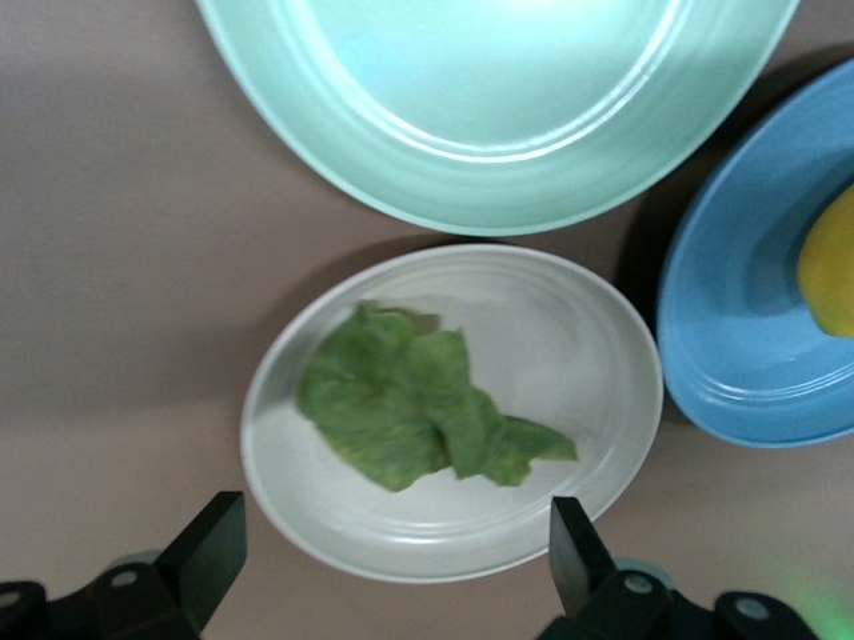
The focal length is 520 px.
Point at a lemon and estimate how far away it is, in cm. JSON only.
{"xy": [825, 260], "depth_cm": 22.5}
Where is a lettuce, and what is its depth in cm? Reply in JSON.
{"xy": [387, 390], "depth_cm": 22.9}
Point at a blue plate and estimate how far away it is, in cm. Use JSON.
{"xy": [754, 374], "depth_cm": 27.5}
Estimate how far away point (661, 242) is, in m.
0.237
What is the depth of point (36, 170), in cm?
18.7
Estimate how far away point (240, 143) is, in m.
0.193
